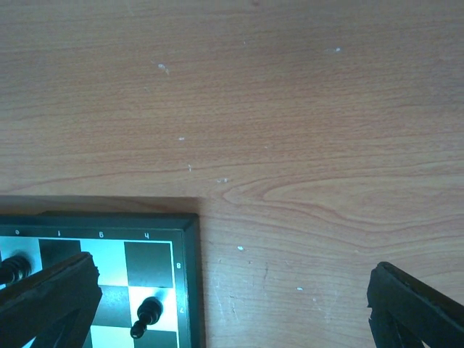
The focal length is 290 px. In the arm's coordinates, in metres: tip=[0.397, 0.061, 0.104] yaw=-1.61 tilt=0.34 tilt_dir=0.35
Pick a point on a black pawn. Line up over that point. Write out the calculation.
Black pawn: at (150, 309)
Going straight down, the gripper lands at: (254, 206)
Gap right in the picture: about -0.064 m
Gap up in the picture: about -0.067 m
Picture right, in the arm's axes = (cos(yaw), sin(yaw)) = (cos(-1.61), sin(-1.61)) = (-0.039, -0.999)
Picture up, in the arm's axes = (-sin(yaw), cos(yaw)) = (0.999, -0.039)
Move = gap right * picture right + gap up * picture up = -0.064 * (-0.039, -0.999) + (-0.067) * (0.999, -0.039) = (-0.064, 0.067) m
Target = tip + move = (0.397, 0.061) + (-0.064, 0.067) = (0.333, 0.128) m
Distance to move = sqrt((-0.064)^2 + 0.067^2) = 0.093 m
Lined up to begin with (within 0.02 m)? 0.093 >= 0.02, so no
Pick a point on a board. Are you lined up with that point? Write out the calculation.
Board: at (143, 254)
Going straight down, the gripper lands at: (254, 206)
Gap right in the picture: about -0.070 m
Gap up in the picture: about -0.030 m
Picture right, in the arm's axes = (cos(yaw), sin(yaw)) = (cos(-1.61), sin(-1.61)) = (-0.039, -0.999)
Picture up, in the arm's axes = (-sin(yaw), cos(yaw)) = (0.999, -0.039)
Move = gap right * picture right + gap up * picture up = -0.070 * (-0.039, -0.999) + (-0.030) * (0.999, -0.039) = (-0.027, 0.071) m
Target = tip + move = (0.397, 0.061) + (-0.027, 0.071) = (0.370, 0.132) m
Distance to move = sqrt((-0.027)^2 + 0.071^2) = 0.076 m
Lined up (within 0.02 m)? 0.076 >= 0.02, so no
